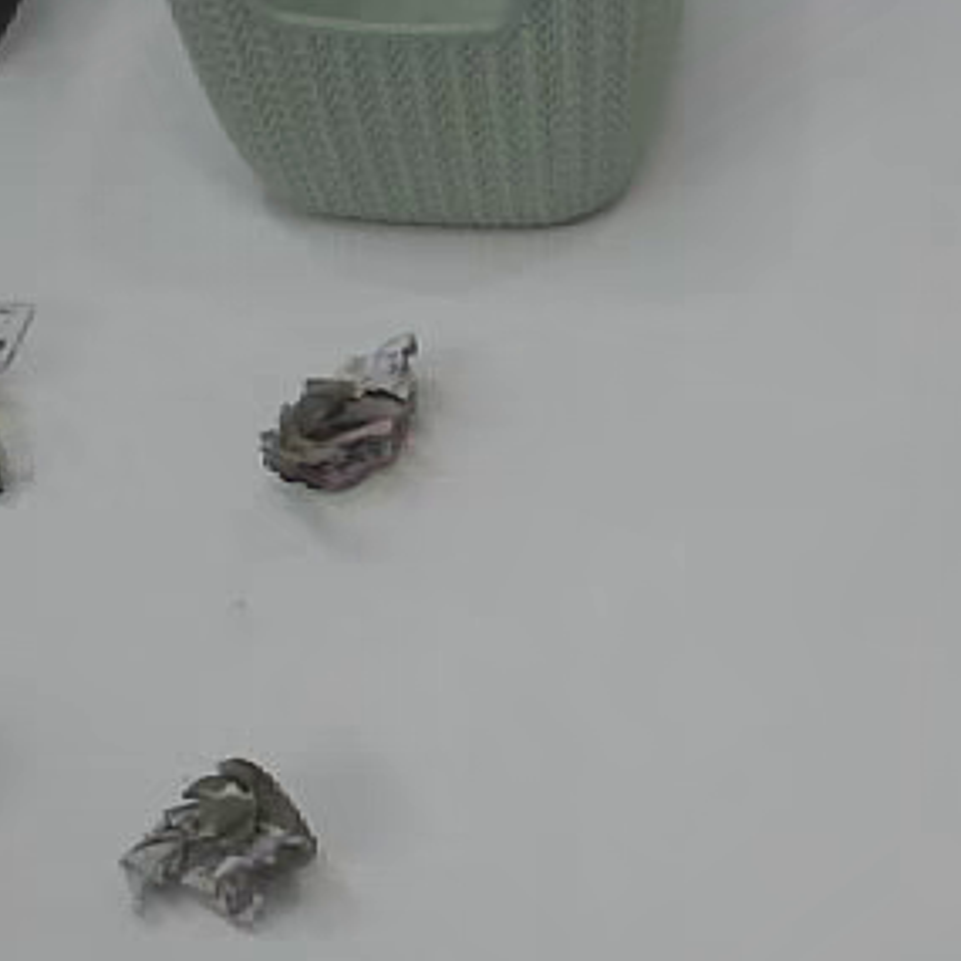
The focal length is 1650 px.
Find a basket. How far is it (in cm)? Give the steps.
Position in the image: (433, 106)
Edges: (210, 99), (662, 99)
Size in the image = 662 - 210 = 452 px
Real size: about 13.4 cm
Depth = focal length * real size / size in the image = 1650 * 13.4 / 452 = 48.9 cm
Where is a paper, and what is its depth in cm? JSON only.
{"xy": [217, 837], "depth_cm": 36.5}
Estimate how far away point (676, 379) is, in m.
0.48
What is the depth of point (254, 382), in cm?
48.4
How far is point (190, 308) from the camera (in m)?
0.50
